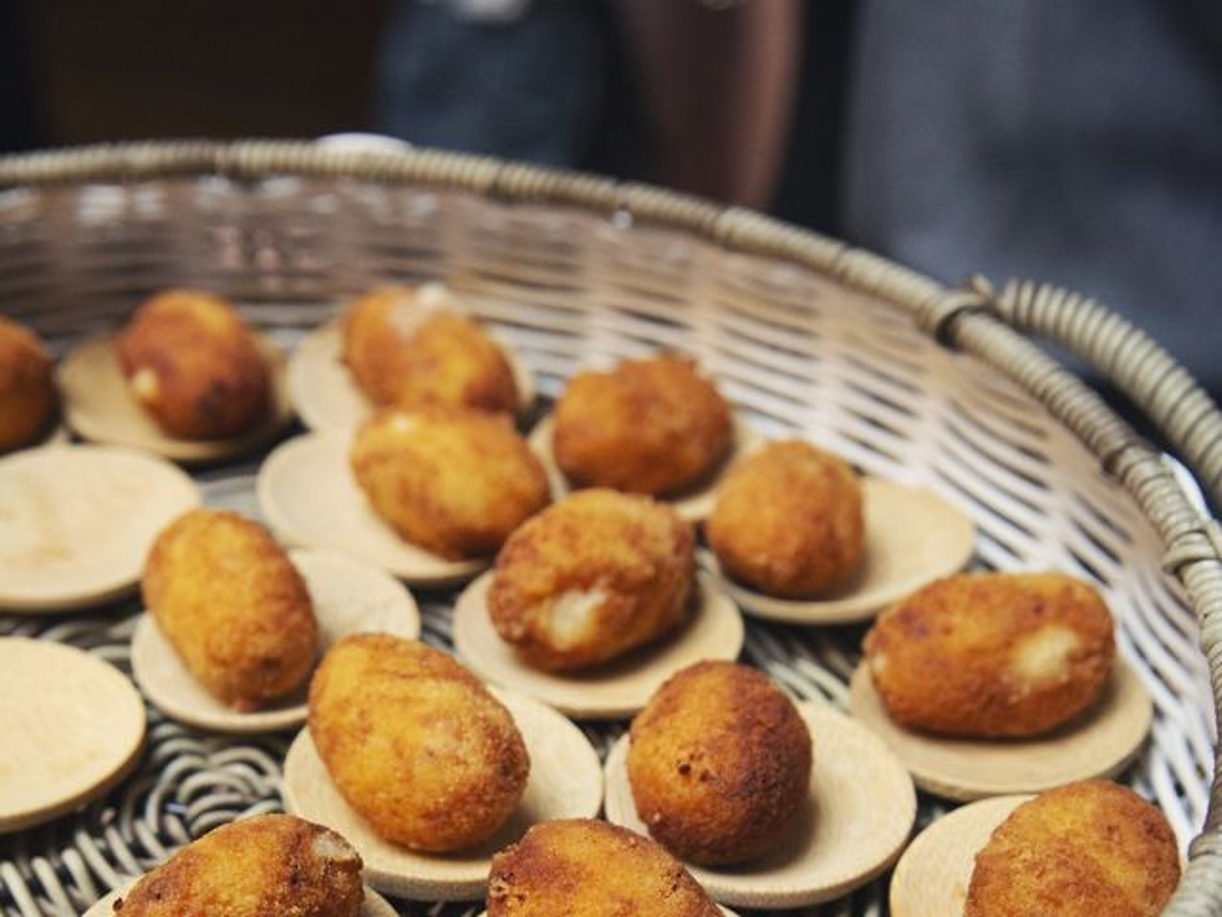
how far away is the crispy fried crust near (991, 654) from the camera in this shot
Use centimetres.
about 46.6 cm
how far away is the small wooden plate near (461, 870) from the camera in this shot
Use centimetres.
about 43.4 cm
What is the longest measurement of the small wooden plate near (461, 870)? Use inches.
about 2.5 in
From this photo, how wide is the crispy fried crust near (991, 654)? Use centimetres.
about 3.5 cm
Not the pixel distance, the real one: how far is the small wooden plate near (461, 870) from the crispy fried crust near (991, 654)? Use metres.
about 0.122 m
